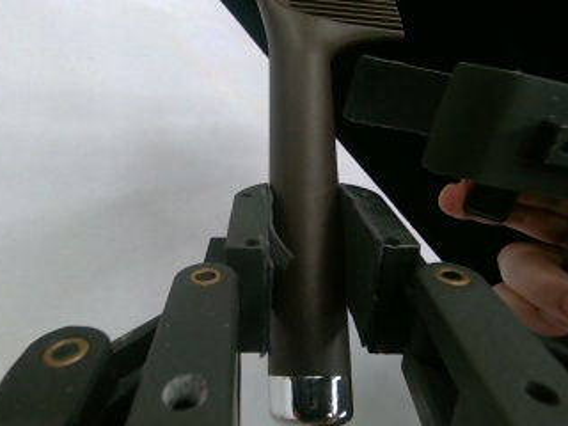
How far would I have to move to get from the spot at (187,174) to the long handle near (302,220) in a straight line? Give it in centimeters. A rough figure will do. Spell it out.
fifteen centimetres

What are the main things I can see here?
Gripper jaws, a handled object, fingers, a pale surface

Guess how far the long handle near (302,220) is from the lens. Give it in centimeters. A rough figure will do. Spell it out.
nine centimetres

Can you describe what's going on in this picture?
A dark mechanical gripper is holding a brownish-grey handle upright between its two jaws. The handle has a shiny silver end at the bottom and widens into a ridged part at the top. Behind it are a pale surface and a black area, with someone's fingers visible on the right.

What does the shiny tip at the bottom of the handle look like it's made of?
It looks like polished metal or a chrome-coated material.

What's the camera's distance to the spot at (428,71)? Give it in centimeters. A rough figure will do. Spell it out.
fifteen centimetres

